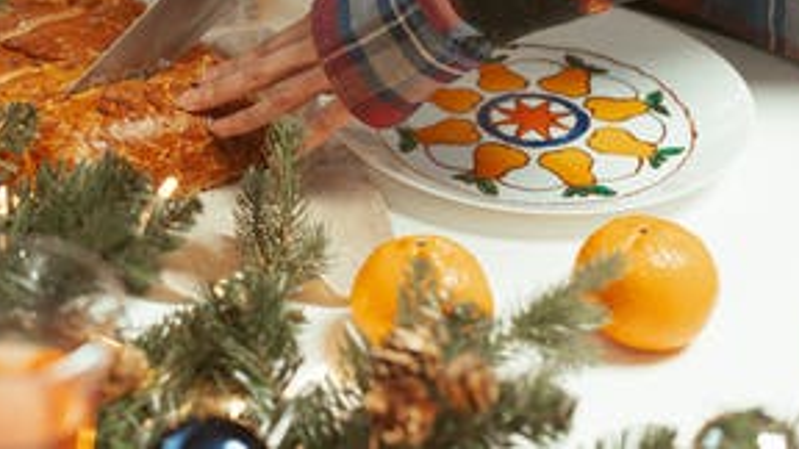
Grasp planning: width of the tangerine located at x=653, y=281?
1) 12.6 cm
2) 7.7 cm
2
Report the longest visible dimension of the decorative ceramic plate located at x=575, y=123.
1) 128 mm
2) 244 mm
2
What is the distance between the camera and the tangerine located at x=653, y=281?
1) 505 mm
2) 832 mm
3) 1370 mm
3
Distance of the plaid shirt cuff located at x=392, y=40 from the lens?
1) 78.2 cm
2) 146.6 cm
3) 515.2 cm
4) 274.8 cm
2
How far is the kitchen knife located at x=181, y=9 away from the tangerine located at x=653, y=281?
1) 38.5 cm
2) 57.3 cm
1
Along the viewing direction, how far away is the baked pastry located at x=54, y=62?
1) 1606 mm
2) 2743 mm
1
